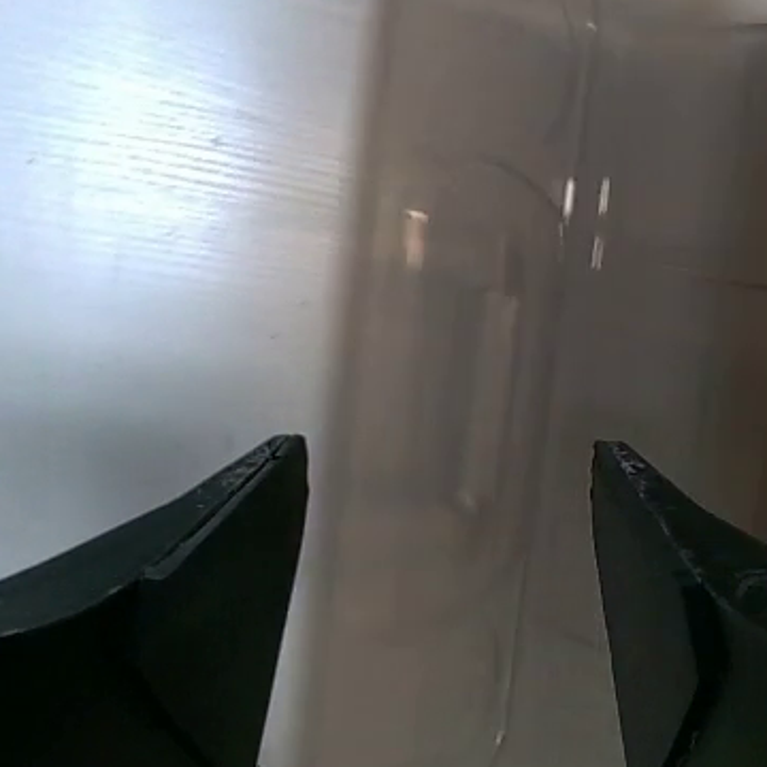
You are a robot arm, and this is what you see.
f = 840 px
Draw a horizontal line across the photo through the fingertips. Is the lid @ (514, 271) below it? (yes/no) no
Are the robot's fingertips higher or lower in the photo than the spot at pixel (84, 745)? higher
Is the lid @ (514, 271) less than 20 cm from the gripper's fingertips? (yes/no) no
